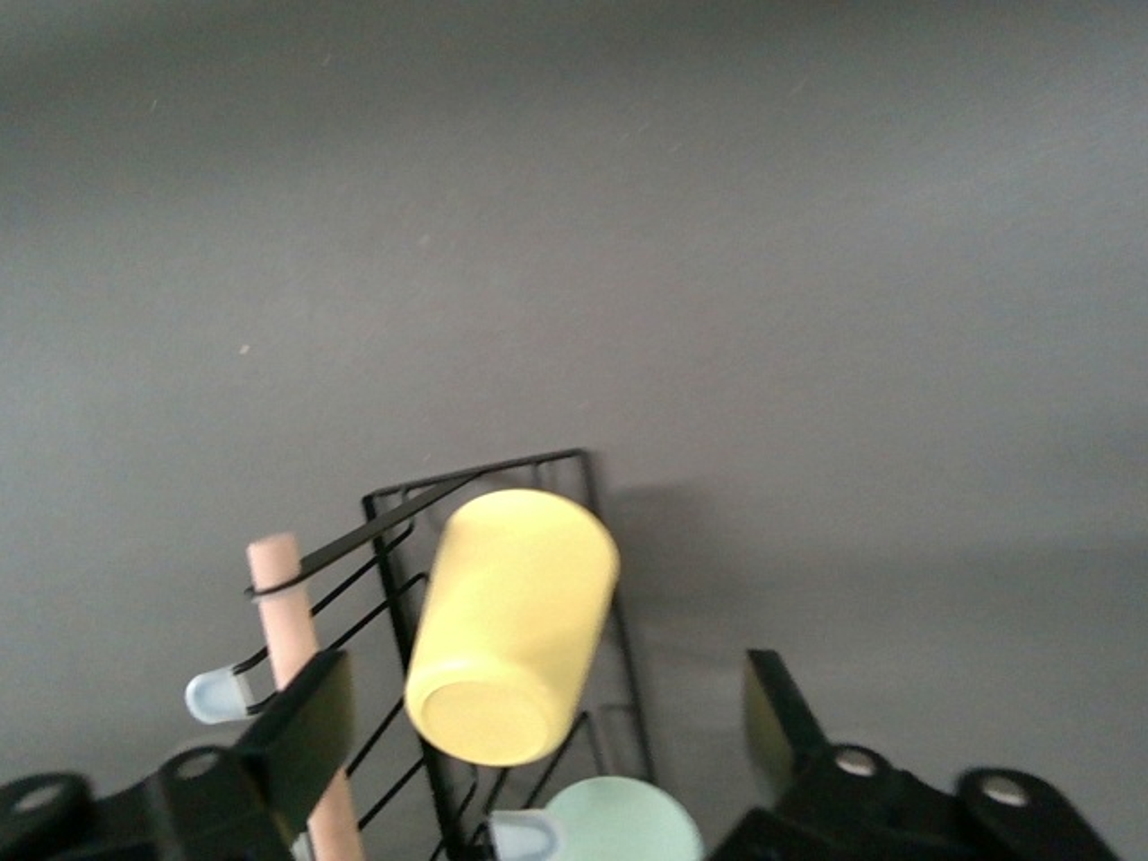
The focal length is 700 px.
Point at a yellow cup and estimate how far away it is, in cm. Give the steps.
Pixel: (524, 574)
Edges: (472, 760), (546, 494)
Span in pixels = √((546 − 472)² + (760 − 494)²) = 276 px
Actual span ≈ 10.3 cm
Depth = focal length × actual span ÷ span in pixels = 700 × 10.3 ÷ 276 = 26.1 cm
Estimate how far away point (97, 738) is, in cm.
46.6
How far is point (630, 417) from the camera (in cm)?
36.3
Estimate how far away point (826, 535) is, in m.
0.351
